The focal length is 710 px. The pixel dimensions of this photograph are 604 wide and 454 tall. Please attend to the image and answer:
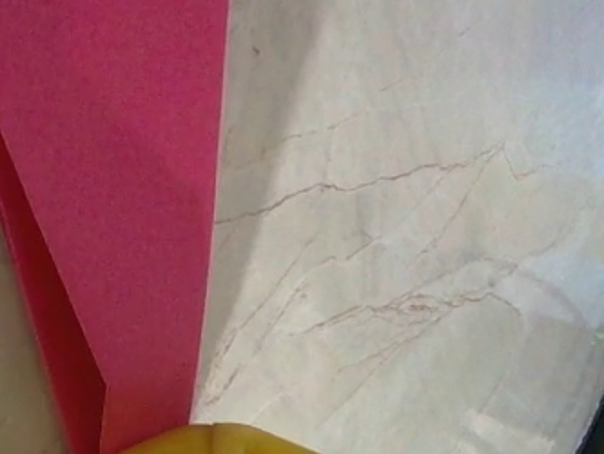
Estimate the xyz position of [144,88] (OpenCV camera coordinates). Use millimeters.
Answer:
(-17, -15, 77)

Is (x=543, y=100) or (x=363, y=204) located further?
(x=543, y=100)

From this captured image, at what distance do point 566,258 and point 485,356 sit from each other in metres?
0.067

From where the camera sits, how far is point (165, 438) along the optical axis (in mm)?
85

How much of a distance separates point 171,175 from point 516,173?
0.129 metres

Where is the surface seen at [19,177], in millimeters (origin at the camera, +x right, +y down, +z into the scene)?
(-27, -5, 66)

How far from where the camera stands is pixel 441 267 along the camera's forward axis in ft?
0.529

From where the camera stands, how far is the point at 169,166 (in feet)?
0.268

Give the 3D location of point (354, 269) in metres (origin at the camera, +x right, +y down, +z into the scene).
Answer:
(0.009, 0.007, 0.129)

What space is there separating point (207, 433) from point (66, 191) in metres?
0.035

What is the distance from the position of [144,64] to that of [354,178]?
55 mm

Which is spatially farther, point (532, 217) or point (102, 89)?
point (532, 217)

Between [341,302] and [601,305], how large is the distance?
208 millimetres

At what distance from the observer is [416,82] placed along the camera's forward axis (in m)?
0.136

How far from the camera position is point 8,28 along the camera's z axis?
62 mm

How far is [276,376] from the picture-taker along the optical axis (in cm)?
11.5

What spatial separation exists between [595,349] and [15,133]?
0.287 m

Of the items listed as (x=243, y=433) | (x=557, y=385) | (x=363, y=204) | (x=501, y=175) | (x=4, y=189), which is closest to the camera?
(x=4, y=189)

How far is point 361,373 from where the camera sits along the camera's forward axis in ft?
0.457

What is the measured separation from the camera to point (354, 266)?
12.9cm

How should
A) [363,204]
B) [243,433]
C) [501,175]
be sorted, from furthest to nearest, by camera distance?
1. [501,175]
2. [363,204]
3. [243,433]

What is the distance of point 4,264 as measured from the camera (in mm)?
69

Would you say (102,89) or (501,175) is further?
(501,175)
